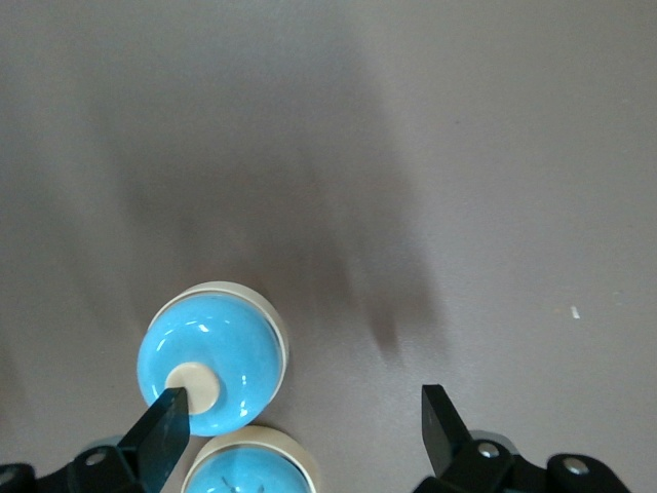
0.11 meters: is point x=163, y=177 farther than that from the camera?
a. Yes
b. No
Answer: a
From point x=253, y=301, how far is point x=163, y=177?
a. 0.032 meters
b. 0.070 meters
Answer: b
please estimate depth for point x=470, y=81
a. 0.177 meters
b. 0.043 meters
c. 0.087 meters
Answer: a
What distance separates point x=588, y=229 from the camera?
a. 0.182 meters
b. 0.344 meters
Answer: a
